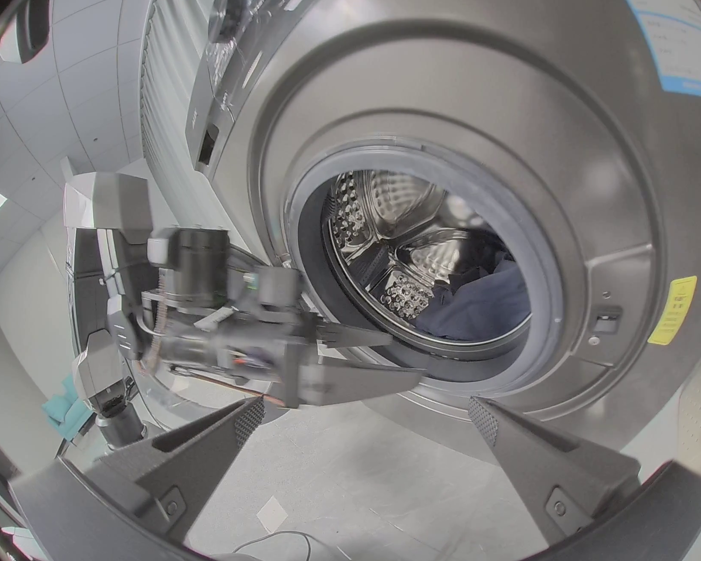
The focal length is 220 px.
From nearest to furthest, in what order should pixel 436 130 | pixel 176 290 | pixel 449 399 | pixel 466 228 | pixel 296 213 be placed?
1. pixel 436 130
2. pixel 176 290
3. pixel 296 213
4. pixel 449 399
5. pixel 466 228

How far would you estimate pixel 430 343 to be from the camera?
34.7cm

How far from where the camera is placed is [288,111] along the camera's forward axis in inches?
6.41

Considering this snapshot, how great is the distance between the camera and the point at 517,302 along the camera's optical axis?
1.026ft

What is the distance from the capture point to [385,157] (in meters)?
0.14

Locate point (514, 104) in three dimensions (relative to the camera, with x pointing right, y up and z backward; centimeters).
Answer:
(7.9, 8.7, -7.4)

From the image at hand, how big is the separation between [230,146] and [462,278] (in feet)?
1.59

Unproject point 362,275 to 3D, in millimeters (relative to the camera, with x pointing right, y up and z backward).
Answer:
(26, 11, -494)

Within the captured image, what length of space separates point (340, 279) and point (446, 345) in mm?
208

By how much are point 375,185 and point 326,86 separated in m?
0.41

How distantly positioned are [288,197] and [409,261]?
0.43 m

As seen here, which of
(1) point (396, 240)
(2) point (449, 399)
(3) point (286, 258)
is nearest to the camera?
(2) point (449, 399)

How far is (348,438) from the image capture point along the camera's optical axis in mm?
572

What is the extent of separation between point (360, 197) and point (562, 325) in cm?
50.6

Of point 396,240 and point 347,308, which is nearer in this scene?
point 347,308

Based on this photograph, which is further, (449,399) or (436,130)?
(449,399)

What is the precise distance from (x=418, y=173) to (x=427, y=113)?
3.8 cm

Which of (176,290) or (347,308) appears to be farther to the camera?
(347,308)

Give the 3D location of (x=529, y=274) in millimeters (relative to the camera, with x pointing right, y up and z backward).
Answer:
(115, 5, -118)

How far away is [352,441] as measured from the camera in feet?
1.83

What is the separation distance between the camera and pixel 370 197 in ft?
1.81

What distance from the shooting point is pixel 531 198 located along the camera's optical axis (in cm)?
9.8

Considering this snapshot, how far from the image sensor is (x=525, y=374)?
0.16m
